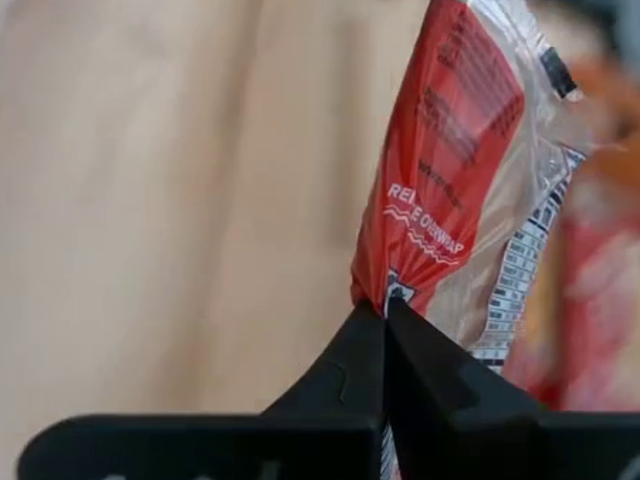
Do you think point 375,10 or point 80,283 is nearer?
point 80,283

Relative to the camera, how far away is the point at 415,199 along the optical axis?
0.11 metres

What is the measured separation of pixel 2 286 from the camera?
21.9 cm

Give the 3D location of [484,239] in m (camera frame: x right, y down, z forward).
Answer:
(0.046, 0.000, 0.125)

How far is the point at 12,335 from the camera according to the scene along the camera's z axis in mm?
216

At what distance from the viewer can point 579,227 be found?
295 millimetres

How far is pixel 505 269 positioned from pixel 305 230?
0.16 meters

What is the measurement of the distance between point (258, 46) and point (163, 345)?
0.20 m

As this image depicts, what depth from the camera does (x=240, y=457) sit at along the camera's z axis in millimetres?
34

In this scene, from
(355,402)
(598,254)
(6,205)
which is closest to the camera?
(355,402)

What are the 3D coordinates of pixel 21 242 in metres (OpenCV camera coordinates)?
(-0.143, 0.001, 0.227)

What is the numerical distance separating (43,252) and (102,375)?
0.219ft

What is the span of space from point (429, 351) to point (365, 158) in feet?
0.83

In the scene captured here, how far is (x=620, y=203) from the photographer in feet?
1.05

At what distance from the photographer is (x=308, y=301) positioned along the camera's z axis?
10.75 inches

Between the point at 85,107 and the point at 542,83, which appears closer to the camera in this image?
the point at 542,83

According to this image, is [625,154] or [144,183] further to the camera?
[625,154]

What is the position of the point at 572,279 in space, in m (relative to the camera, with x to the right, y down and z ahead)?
(0.160, 0.025, 0.282)

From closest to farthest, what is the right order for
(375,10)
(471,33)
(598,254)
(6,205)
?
1. (471,33)
2. (6,205)
3. (598,254)
4. (375,10)

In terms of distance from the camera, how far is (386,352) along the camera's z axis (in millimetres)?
82

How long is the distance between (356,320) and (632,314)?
27.6 cm

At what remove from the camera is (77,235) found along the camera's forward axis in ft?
0.78

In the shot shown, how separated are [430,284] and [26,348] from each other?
0.20 metres
